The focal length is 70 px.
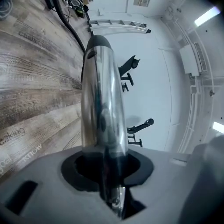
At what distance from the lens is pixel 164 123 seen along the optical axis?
6.362ft

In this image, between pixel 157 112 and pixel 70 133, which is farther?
pixel 157 112

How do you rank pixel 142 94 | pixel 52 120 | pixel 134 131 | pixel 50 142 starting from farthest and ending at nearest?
pixel 142 94 → pixel 134 131 → pixel 52 120 → pixel 50 142

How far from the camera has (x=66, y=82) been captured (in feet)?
1.073

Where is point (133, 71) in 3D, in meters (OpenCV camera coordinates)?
(0.582, -1.066, 1.577)

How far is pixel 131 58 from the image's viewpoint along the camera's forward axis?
108.6 centimetres

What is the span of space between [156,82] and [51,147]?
7.578 ft

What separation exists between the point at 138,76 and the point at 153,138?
2044mm

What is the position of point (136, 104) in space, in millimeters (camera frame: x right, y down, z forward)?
(657, -209, 1788)

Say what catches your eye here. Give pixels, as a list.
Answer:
- wand tube (100, 96)

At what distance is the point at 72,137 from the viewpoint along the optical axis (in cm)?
33.0

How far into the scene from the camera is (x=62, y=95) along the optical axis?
11.61 inches

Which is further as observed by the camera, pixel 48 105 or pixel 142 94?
pixel 142 94

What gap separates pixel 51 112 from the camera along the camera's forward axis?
214 mm

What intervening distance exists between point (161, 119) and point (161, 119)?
15 mm

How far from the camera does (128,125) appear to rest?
1.933 m

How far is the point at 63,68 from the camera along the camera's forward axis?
11.70 inches

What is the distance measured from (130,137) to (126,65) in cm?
180.9
